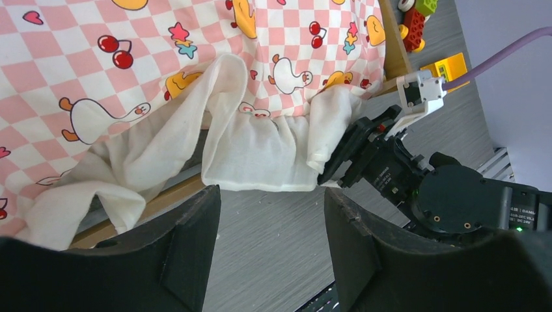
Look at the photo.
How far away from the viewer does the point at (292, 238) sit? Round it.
41 centimeters

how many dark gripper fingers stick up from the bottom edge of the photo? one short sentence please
there are two dark gripper fingers.

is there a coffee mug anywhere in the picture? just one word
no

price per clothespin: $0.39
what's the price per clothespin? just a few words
$0.39 per clothespin

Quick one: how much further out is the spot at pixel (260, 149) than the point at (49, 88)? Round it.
9 centimeters

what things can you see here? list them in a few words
patterned cloth, robot grippers, purple cable, colorful toy blocks, grey floor

